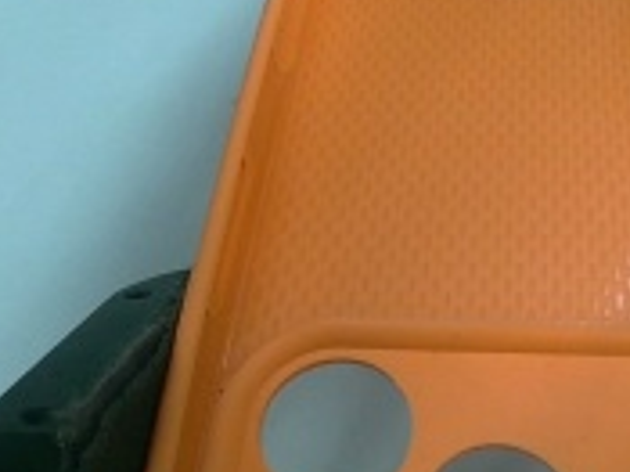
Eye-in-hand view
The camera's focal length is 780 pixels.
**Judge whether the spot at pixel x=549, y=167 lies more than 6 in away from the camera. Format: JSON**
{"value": false}

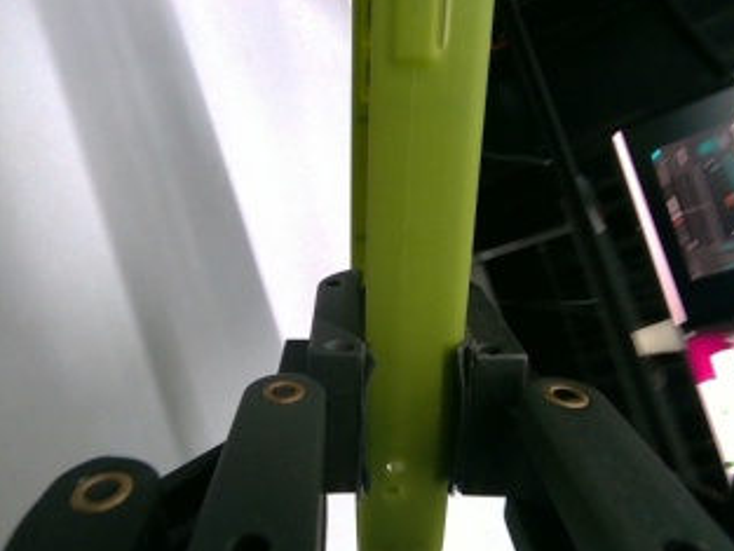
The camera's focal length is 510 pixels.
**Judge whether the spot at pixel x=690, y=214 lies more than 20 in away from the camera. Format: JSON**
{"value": true}

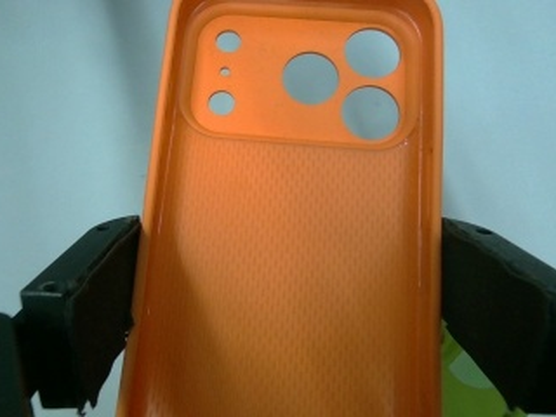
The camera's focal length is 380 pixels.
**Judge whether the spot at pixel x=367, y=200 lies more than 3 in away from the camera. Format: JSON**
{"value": true}

